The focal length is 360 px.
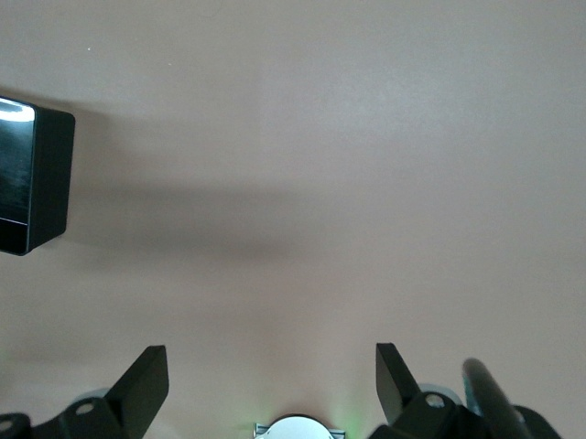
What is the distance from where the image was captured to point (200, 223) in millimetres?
644

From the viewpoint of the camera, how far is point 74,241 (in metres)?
0.667

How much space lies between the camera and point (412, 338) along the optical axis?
0.665m

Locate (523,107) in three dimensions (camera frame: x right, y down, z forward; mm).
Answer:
(367, -183, 565)

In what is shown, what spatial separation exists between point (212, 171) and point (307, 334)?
1.153 feet

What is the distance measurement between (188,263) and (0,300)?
40.1 cm

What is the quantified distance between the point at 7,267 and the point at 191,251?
37.5 cm

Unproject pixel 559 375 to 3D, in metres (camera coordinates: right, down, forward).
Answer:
(0.499, 0.292, 0.662)

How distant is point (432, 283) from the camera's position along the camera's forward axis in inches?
25.16

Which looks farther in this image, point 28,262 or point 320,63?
point 28,262

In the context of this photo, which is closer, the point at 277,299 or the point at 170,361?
the point at 277,299

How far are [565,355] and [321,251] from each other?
1.624ft

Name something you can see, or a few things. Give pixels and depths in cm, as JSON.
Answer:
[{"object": "box", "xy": [37, 184], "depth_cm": 54.6}]

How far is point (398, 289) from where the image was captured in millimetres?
646

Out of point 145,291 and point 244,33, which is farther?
point 145,291

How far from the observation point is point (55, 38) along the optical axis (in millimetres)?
589

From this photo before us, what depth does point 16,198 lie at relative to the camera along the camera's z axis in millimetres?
626

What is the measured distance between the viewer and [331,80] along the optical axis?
1.886ft
